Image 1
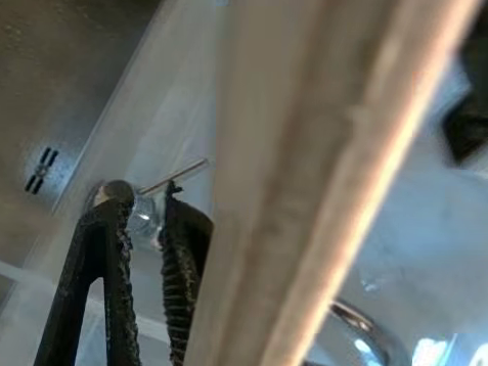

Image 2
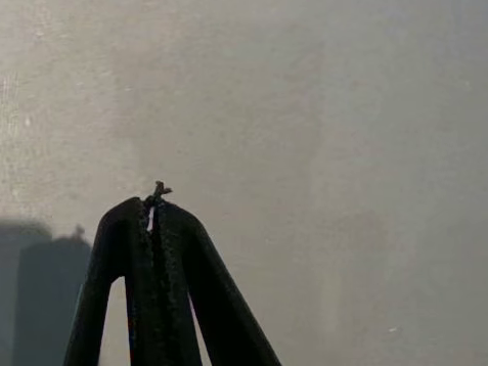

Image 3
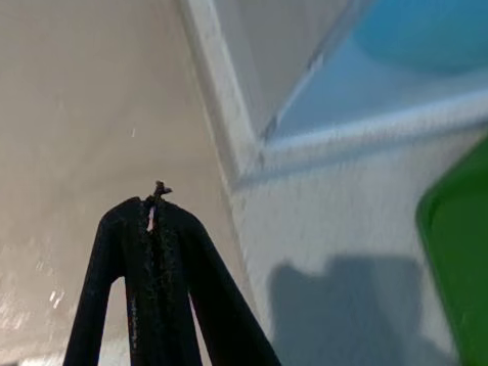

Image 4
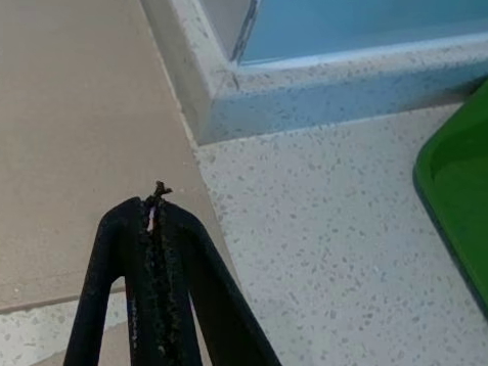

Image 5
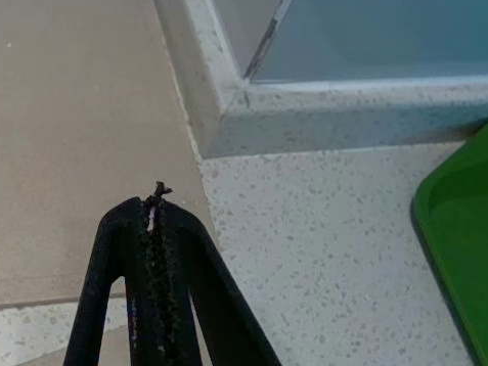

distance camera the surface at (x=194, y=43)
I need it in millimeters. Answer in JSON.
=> {"estimate_mm": 379}
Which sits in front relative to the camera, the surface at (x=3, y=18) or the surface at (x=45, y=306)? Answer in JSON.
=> {"estimate": "surface at (x=45, y=306)"}
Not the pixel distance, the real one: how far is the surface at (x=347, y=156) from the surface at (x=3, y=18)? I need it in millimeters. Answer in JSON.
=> {"estimate_mm": 224}
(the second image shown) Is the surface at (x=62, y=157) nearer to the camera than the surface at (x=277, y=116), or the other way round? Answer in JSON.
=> {"estimate": "surface at (x=62, y=157)"}
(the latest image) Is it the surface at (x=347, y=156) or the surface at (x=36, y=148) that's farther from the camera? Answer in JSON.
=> {"estimate": "surface at (x=347, y=156)"}
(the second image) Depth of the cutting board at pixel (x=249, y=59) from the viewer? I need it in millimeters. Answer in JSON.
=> {"estimate_mm": 214}
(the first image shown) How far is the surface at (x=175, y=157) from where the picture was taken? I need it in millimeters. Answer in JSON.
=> {"estimate_mm": 726}
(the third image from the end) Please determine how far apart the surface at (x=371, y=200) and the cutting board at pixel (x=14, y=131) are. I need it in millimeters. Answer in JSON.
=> {"estimate_mm": 248}
